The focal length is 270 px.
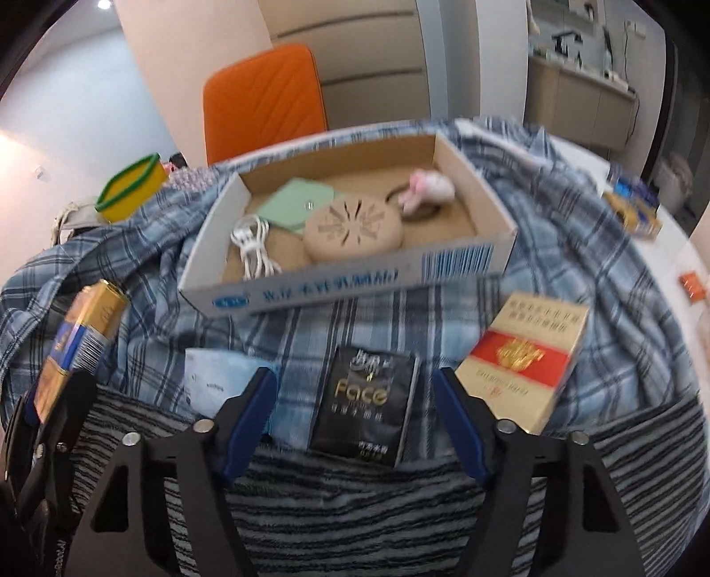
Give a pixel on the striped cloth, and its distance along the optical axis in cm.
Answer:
(355,510), 10.3 cm

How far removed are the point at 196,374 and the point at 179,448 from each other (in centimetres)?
9.9

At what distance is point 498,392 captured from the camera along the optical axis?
11.1cm

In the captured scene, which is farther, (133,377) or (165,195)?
(165,195)

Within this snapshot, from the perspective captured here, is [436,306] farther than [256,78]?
No

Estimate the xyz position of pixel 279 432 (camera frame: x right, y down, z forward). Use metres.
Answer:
(-0.047, 0.084, 0.153)

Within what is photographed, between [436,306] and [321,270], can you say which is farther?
[436,306]

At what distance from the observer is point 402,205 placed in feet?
0.790

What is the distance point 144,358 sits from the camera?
19.0cm

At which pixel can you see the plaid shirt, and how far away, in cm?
(532, 266), 17.0 cm

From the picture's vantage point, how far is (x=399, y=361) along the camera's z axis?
14.4 cm

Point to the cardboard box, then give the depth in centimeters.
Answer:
(461, 262), 16.6 centimeters

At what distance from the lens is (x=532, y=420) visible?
9.0cm

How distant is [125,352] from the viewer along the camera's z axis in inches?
7.71

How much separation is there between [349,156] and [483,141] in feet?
0.554

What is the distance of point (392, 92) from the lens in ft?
2.599

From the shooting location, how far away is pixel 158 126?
2010 mm

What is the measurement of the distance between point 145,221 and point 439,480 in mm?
441

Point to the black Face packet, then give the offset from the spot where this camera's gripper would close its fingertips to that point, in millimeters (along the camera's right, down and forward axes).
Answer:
(365, 406), offset (5, 19, 4)

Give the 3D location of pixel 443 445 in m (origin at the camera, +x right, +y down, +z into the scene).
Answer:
(0.048, 0.080, 0.127)

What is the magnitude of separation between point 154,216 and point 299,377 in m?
0.299

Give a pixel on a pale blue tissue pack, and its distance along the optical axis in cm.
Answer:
(213, 381), 14.0 cm
